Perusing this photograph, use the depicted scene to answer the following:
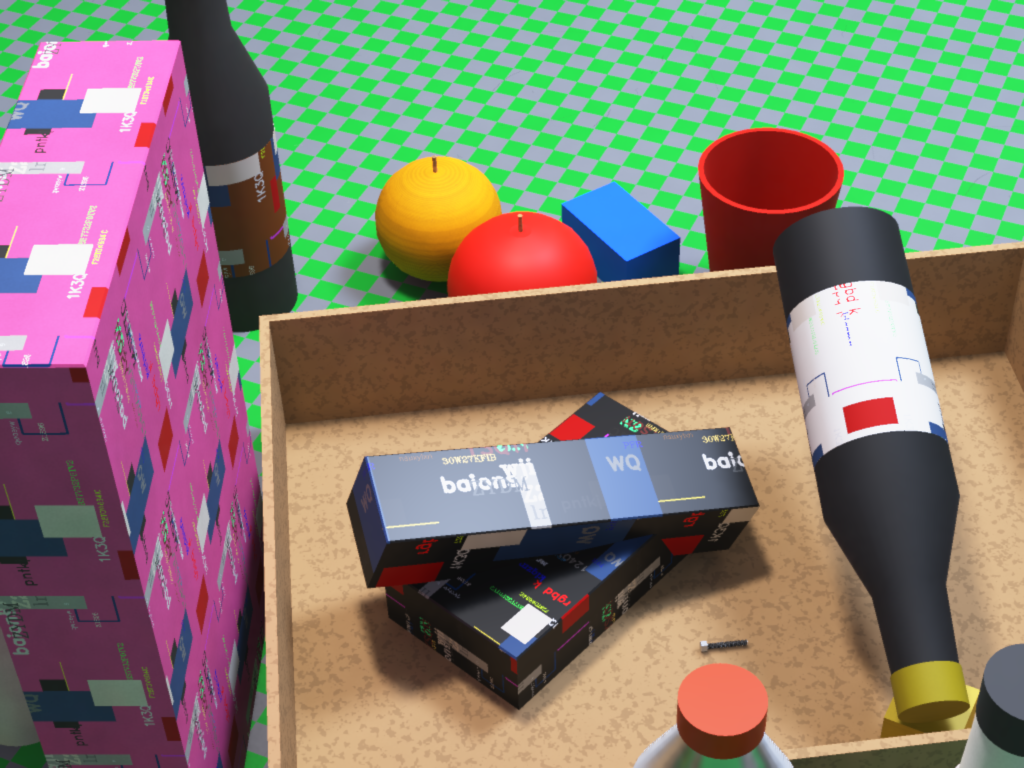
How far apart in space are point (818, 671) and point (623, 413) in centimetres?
16.3

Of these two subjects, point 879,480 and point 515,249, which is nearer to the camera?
point 879,480

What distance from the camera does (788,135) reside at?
3.272 ft

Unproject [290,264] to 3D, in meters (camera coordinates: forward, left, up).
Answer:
(1.022, 0.124, 0.067)

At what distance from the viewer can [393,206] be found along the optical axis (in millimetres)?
1014

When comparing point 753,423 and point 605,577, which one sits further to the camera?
point 753,423

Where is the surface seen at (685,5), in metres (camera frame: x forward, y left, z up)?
(1.265, -0.121, 0.263)

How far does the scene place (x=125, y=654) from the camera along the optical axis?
0.65 metres

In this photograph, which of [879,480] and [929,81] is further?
[929,81]

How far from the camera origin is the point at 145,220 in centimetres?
62.9

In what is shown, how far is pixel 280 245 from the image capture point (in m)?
1.00

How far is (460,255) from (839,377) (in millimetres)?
249

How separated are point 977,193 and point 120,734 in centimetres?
64.7

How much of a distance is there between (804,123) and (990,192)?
5.06 inches

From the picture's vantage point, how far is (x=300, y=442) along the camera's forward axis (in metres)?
0.95

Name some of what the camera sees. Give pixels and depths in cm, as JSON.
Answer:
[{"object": "bolt", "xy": [724, 644], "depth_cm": 84.2}, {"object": "box", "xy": [545, 502], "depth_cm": 82.0}]

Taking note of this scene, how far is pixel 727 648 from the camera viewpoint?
844mm

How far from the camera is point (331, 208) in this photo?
1106mm
